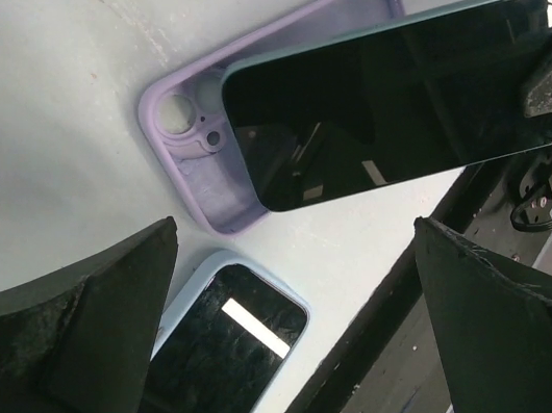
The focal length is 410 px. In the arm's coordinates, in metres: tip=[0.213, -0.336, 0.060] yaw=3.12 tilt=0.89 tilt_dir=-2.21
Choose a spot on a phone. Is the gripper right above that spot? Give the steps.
Phone: at (411, 98)
Going straight down, the gripper lands at: (235, 197)
Gap right in the picture ≈ 0.049 m
Gap up in the picture ≈ 0.043 m
Picture right, in the arm's axes = (cos(yaw), sin(yaw)) = (cos(3.12), sin(3.12)) = (-1.000, 0.022)
Picture up, in the arm's axes = (-sin(yaw), cos(yaw)) = (-0.022, -1.000)
Move = gap right * picture right + gap up * picture up = 0.049 * (-1.000, 0.022) + 0.043 * (-0.022, -1.000) = (-0.050, -0.042) m
Goal = tip + move = (0.213, -0.336) + (-0.050, -0.042) = (0.163, -0.378) m
Length of the move = sqrt((-0.050)^2 + (-0.042)^2) = 0.065 m
Lined up (within 0.02 m)? 0.065 >= 0.02, so no
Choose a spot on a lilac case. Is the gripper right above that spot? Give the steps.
Lilac case: at (201, 159)
Going straight down, the gripper lands at: (235, 197)
Gap right in the picture ≈ -0.015 m
Gap up in the picture ≈ 0.019 m
Picture right, in the arm's axes = (cos(yaw), sin(yaw)) = (cos(3.12), sin(3.12)) = (-1.000, 0.022)
Picture up, in the arm's axes = (-sin(yaw), cos(yaw)) = (-0.022, -1.000)
Move = gap right * picture right + gap up * picture up = -0.015 * (-1.000, 0.022) + 0.019 * (-0.022, -1.000) = (0.015, -0.019) m
Goal = tip + move = (0.213, -0.336) + (0.015, -0.019) = (0.228, -0.355) m
Length of the move = sqrt(0.015^2 + (-0.019)^2) = 0.024 m
Lined up (within 0.02 m)? 0.024 >= 0.02, so no
